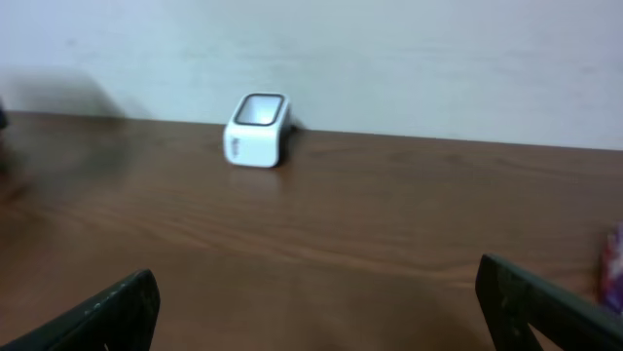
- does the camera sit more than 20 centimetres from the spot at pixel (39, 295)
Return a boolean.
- True
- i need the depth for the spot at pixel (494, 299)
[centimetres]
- 8.7 centimetres
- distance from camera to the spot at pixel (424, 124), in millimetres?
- 561 millimetres
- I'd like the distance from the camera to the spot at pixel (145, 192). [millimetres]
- 453 millimetres
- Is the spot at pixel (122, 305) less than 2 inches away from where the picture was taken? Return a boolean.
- False
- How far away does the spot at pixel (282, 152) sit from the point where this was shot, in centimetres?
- 54.4 centimetres
